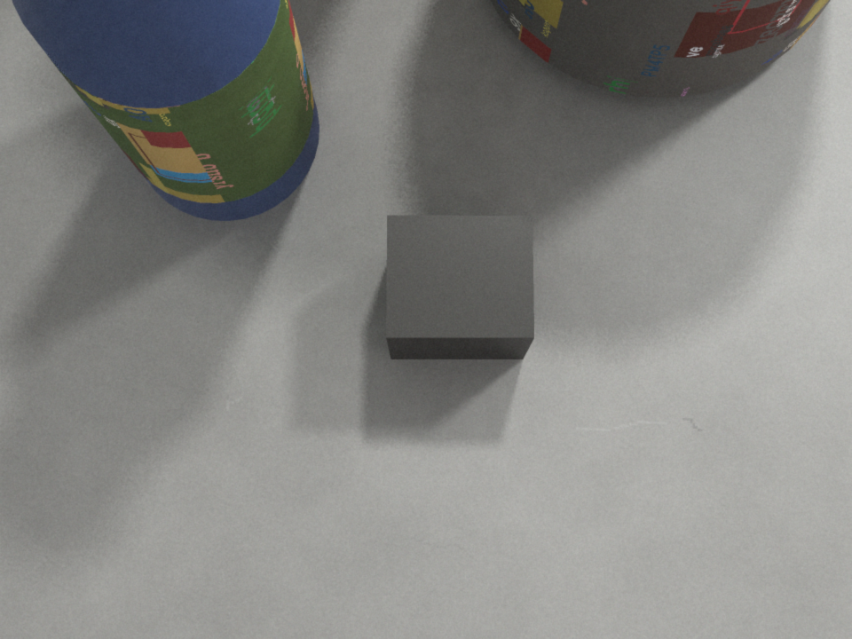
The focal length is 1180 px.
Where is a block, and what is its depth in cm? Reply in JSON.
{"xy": [460, 287], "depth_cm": 23.7}
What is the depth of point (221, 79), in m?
0.196
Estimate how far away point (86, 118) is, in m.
0.274
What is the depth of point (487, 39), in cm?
27.7
